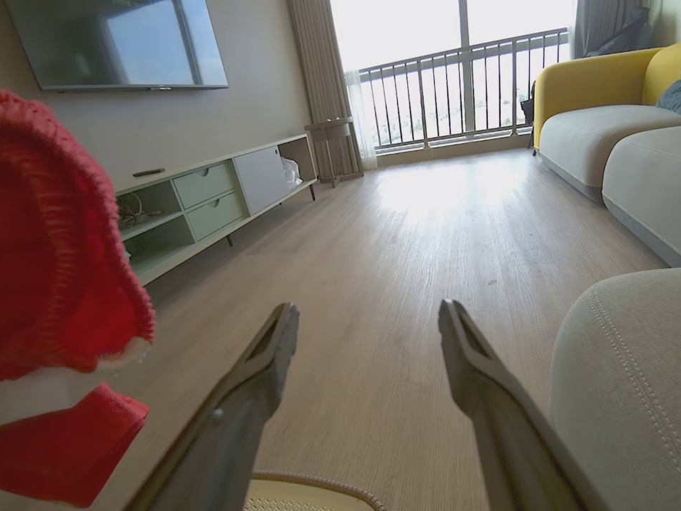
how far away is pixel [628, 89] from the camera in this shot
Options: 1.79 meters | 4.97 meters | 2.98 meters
1.79 meters
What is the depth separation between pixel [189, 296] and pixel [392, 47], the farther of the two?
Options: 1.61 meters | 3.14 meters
1.61 meters
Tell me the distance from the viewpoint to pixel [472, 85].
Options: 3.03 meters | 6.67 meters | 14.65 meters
3.03 meters
